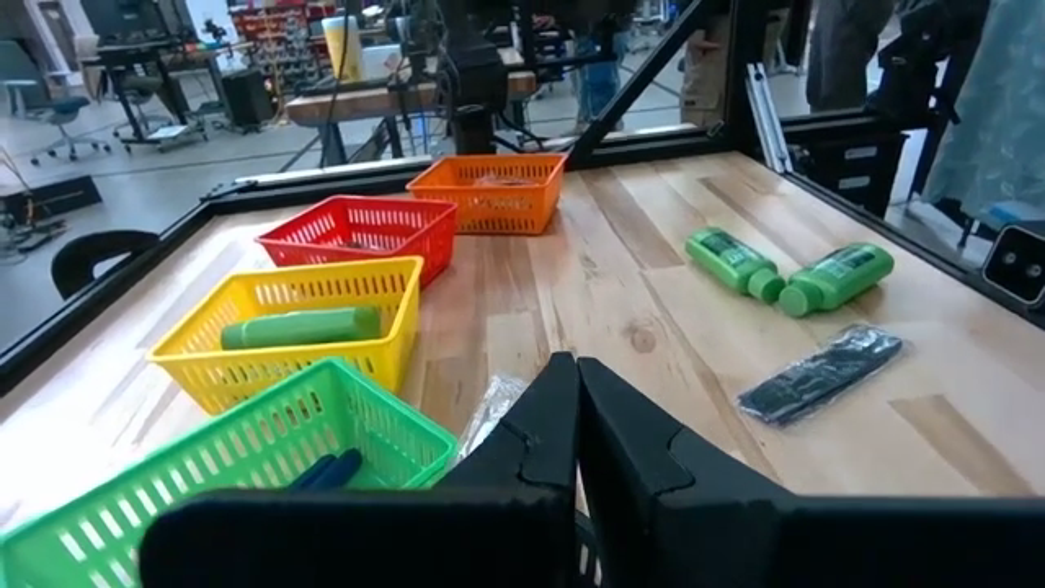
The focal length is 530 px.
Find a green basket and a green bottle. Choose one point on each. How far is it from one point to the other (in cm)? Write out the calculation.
Green basket: pixel (324, 414), depth ≈ 33.1 cm
Green bottle: pixel (745, 270), depth ≈ 46.5 cm
Gap across the image ≈ 33.4 cm
Depth gap = 46.5 - 33.1 = 13.4 cm
Distance = √(gap across the image² + depth gap²) = √(33.4² + 13.4²) = 36.0 cm
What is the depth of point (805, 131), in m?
0.824
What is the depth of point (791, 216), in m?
0.613
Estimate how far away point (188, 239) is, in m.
0.780
